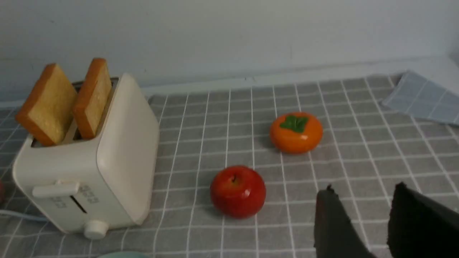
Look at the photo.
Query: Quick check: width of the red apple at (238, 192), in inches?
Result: 3.1
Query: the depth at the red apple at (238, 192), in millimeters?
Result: 436
